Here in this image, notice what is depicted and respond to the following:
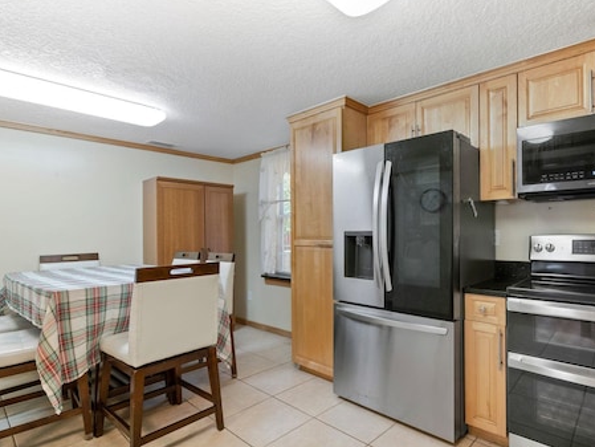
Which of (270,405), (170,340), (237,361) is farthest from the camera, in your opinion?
(237,361)

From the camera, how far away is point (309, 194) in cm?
299

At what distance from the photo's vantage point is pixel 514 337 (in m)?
1.71

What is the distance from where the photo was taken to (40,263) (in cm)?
360

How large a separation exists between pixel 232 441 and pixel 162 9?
234 cm

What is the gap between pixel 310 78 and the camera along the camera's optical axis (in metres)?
2.45

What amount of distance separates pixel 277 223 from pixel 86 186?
203 cm

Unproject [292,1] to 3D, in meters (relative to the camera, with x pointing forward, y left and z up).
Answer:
(1.67, 0.01, 1.01)

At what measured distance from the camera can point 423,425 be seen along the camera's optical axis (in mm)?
1973

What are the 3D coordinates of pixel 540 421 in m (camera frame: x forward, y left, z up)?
(1.61, -1.26, -1.02)

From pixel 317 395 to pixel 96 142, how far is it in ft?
11.3

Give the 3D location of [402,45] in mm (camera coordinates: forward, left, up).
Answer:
(1972, -607, 1001)

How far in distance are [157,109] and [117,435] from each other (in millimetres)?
2434

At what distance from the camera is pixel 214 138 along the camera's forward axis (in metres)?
4.06

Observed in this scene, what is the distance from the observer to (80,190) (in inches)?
155

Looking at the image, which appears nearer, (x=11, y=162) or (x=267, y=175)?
(x=11, y=162)

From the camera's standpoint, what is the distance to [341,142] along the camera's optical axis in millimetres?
2731

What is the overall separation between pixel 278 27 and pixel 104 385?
2.26 metres

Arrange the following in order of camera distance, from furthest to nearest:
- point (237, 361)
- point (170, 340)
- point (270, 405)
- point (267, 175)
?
point (267, 175)
point (237, 361)
point (270, 405)
point (170, 340)

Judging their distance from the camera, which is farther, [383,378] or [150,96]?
[150,96]

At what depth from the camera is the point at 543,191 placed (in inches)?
72.3

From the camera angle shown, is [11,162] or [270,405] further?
[11,162]

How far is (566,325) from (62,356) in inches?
105
